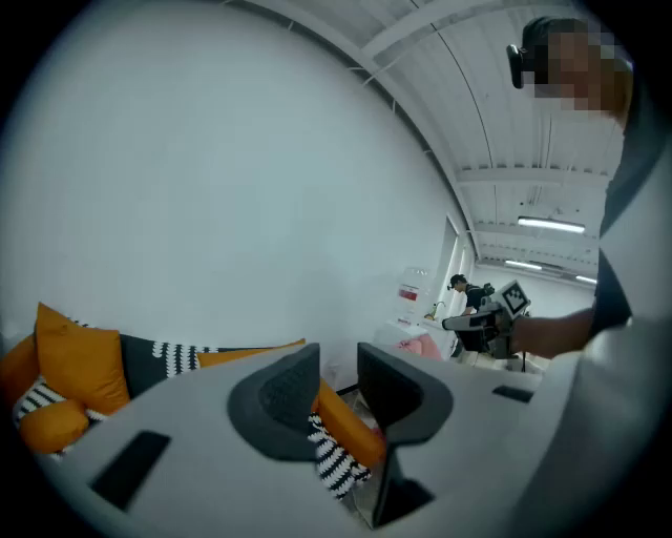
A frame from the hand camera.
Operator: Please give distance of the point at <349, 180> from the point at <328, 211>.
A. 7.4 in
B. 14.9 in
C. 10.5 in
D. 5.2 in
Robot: C
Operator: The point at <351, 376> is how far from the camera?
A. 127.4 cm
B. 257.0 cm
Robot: A
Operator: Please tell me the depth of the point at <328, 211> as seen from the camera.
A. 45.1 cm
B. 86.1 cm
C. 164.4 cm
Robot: B
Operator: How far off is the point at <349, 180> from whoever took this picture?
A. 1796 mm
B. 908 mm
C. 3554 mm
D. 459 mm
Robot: B
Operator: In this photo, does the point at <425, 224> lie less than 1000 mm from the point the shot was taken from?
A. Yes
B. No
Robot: B
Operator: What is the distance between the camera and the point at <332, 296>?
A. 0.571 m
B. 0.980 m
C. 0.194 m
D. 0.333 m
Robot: B
